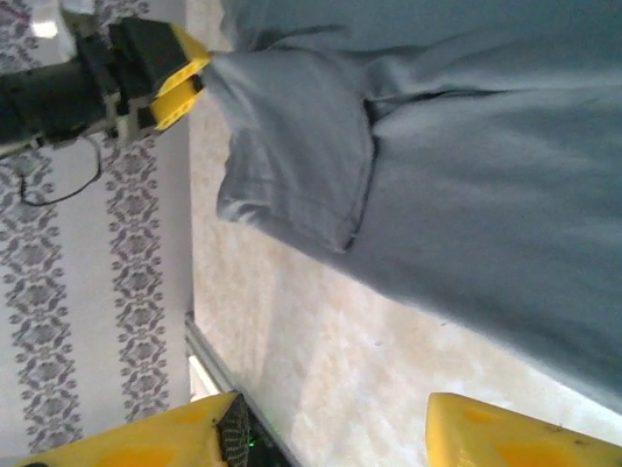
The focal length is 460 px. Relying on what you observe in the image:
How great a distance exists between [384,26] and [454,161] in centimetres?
9.8

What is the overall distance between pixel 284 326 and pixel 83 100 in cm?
25.3

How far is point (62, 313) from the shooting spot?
664mm

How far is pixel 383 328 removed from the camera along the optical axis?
0.30 m

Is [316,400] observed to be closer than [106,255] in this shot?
Yes

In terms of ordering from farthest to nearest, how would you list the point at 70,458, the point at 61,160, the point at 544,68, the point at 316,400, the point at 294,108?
the point at 61,160 > the point at 316,400 > the point at 294,108 > the point at 544,68 > the point at 70,458

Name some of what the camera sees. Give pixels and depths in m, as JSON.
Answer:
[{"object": "grey shirt", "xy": [520, 133], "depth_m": 0.198}, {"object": "sleeve", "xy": [298, 156], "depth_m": 0.371}]

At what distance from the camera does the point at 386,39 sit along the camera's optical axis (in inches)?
10.62

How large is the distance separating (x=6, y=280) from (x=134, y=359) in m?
0.22

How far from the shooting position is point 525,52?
0.629 ft

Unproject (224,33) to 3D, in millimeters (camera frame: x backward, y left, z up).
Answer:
(-492, 92, 212)

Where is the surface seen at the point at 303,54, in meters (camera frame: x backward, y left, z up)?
(-0.337, 0.005, 0.131)

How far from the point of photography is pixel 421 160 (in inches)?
10.00

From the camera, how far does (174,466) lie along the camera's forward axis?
64 mm

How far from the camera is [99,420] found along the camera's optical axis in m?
0.73

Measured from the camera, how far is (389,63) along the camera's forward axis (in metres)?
0.27

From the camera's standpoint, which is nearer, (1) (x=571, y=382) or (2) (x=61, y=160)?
(1) (x=571, y=382)

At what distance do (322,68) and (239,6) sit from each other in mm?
184
